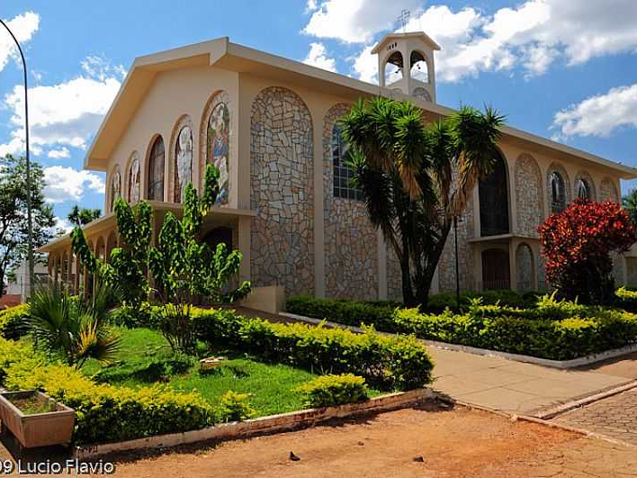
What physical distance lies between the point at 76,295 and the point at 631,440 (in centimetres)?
835

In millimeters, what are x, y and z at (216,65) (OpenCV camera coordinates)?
(-3451, -5868, 17713)

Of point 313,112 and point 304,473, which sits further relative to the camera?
point 313,112

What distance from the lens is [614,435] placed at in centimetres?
611

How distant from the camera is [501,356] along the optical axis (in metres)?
11.3

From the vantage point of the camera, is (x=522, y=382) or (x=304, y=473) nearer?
(x=304, y=473)

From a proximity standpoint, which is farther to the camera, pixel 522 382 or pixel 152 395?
pixel 522 382

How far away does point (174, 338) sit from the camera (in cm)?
1061

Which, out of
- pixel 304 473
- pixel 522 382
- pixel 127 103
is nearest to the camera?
pixel 304 473

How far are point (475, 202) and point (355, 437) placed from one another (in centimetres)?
2225

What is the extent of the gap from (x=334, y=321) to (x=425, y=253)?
3.82 metres

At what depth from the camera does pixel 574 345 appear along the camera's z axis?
10.8 metres

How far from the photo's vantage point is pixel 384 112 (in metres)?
15.0

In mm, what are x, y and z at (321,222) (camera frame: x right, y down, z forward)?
(113, -600, 19428)

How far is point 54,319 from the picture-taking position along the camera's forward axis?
8.09 m

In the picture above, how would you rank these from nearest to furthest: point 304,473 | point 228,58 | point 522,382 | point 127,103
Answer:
1. point 304,473
2. point 522,382
3. point 228,58
4. point 127,103

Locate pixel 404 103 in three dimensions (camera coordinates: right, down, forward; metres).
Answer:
(2.52, -3.97, 15.54)

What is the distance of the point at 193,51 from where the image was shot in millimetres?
19439

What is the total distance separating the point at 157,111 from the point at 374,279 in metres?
12.7

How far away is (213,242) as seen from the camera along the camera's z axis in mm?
21432

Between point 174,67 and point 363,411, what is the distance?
1905 centimetres

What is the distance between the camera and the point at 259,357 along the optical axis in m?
9.95

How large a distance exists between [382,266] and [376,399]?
555 inches
